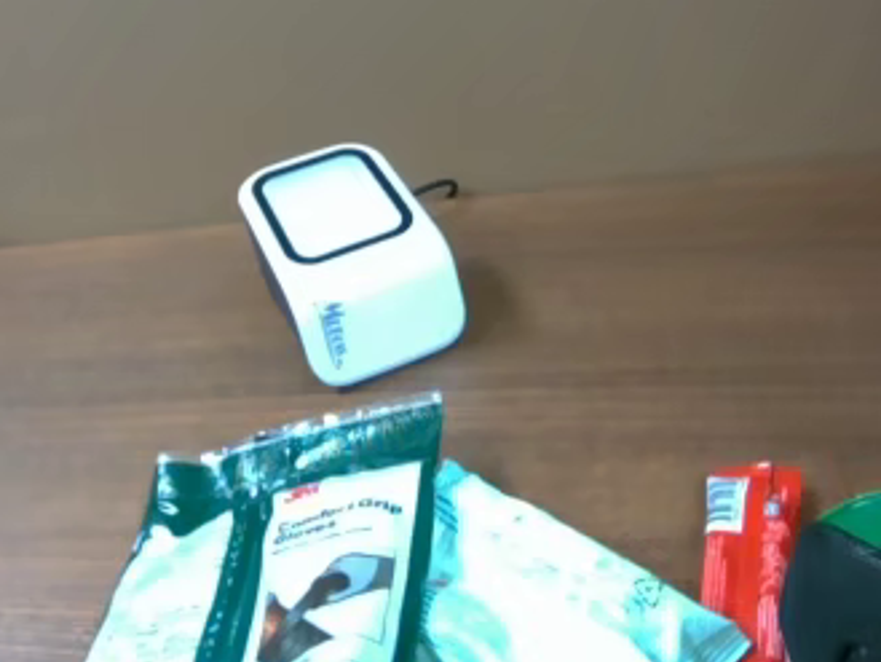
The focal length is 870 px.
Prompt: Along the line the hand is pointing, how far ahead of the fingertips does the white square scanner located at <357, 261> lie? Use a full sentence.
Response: For the fingertips to be even with the white square scanner located at <357, 261>, the arm must advance 32.8 centimetres.

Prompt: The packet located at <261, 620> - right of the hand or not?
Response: No

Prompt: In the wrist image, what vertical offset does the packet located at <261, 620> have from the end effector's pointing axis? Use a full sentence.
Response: In the end effector frame, the vertical misalignment between the approach axis and the packet located at <261, 620> is 16.5 centimetres down.

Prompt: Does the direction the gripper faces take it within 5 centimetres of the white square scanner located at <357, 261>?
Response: No

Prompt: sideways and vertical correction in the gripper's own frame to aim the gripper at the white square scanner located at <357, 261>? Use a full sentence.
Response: The in-plane displacement from the gripper axis to the white square scanner located at <357, 261> amounts to 0.5 centimetres left and 12.0 centimetres down.

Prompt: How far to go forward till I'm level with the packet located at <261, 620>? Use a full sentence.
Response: The along-axis distance from the fingertips to the packet located at <261, 620> works out to 14.1 centimetres.

